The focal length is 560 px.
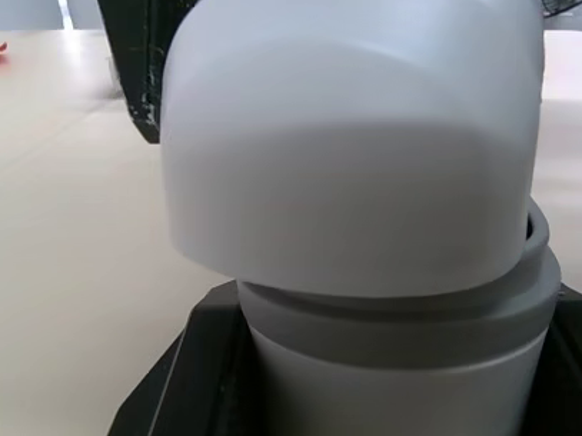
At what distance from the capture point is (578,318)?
7.0 centimetres

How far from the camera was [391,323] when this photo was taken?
0.06 m

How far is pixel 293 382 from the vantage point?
0.07m

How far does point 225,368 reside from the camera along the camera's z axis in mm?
68

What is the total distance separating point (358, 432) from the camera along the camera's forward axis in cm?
6.8

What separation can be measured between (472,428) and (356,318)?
0.074 ft

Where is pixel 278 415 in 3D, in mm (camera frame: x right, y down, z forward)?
(-2, 27, 75)

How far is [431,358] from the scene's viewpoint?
0.200ft

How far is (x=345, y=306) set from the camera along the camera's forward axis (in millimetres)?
62

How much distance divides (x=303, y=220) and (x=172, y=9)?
3.8cm

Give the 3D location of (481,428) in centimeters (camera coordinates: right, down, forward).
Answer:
(2.4, 2.7, 6.8)

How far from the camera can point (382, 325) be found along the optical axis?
61 millimetres

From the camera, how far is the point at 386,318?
0.198ft

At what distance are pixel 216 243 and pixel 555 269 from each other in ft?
0.13

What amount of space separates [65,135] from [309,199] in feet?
1.06

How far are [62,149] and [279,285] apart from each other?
0.30 meters

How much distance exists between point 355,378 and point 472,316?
15 mm

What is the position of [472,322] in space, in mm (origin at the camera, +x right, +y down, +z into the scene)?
(20, 11, 59)
